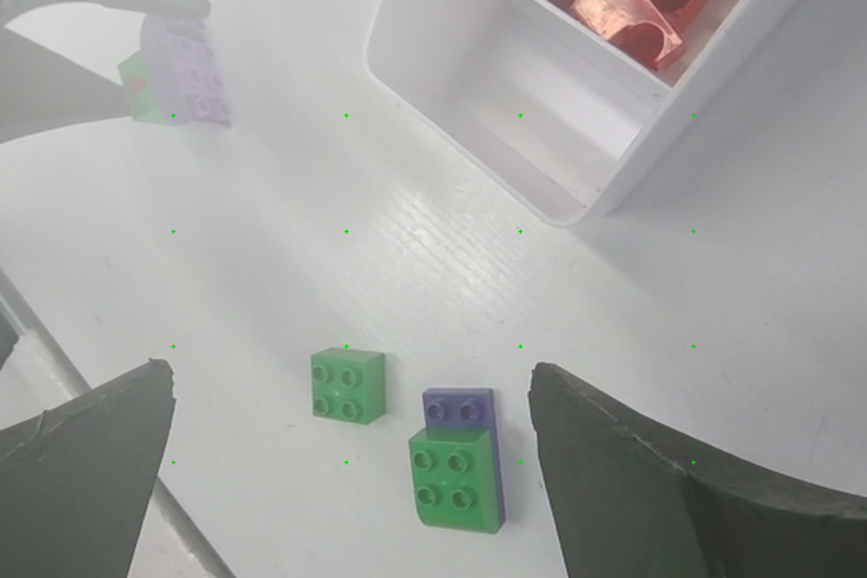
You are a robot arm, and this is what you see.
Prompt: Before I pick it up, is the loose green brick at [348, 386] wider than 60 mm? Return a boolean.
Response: false

